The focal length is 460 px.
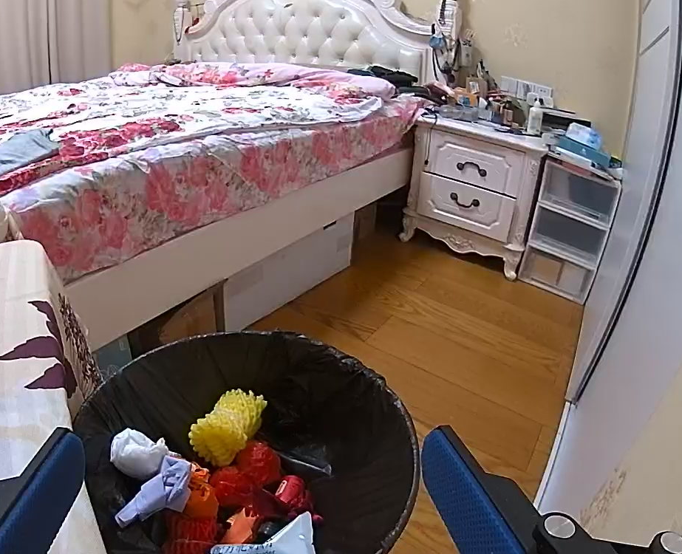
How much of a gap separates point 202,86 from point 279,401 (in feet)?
5.423

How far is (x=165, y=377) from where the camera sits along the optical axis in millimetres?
387

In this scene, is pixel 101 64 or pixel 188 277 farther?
pixel 101 64

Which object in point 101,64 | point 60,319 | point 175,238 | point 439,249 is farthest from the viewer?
point 101,64

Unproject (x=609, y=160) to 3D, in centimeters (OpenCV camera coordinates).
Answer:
(103.1, -44.5, 147.3)

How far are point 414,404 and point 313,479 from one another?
78.4 centimetres

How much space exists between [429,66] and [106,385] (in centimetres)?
206.6

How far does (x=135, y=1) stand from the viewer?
275.5cm

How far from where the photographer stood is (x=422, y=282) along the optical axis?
5.607 ft

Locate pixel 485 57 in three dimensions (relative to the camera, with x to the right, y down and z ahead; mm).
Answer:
(716, -1022, 1897)

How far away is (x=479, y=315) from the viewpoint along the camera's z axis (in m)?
1.554

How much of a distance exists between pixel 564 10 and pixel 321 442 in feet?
6.881

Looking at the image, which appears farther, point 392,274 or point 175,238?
point 392,274

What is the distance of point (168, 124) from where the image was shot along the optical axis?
0.943 meters

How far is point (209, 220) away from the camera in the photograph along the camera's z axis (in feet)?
3.298

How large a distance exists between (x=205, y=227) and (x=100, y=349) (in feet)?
1.200

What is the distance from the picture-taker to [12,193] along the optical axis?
23.94 inches

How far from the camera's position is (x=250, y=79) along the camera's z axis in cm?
173.2

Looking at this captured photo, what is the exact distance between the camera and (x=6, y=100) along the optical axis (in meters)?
1.611

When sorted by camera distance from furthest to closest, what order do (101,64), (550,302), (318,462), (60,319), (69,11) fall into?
1. (101,64)
2. (69,11)
3. (550,302)
4. (318,462)
5. (60,319)

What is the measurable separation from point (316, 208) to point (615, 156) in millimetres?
1406

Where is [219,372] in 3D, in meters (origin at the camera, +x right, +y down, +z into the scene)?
(-0.116, 0.093, 0.425)

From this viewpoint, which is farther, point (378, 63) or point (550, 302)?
point (378, 63)
